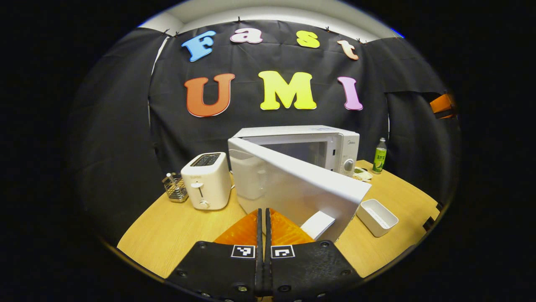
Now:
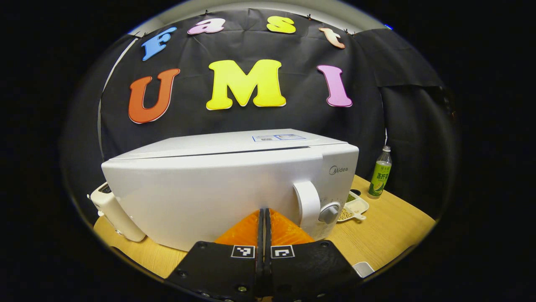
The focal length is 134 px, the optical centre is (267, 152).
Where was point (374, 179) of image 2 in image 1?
[375, 159]
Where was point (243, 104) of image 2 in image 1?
[287, 106]
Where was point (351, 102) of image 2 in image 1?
[362, 106]
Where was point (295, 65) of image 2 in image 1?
[321, 77]
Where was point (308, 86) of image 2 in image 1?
[331, 94]
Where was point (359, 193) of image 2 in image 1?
[366, 170]
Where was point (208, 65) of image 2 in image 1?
[257, 73]
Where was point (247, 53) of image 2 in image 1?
[286, 66]
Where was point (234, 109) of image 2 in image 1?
[280, 109]
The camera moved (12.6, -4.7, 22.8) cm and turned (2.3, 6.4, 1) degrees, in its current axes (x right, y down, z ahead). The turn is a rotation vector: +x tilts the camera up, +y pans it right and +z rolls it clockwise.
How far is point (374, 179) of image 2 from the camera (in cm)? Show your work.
Match in image 1: (375, 159)
Lens distortion: too large to triangulate
Estimated depth ≈ 31.0 cm
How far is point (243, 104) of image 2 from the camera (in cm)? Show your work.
Match in image 1: (287, 106)
Lens distortion: too large to triangulate
Estimated depth ≈ 51.4 cm
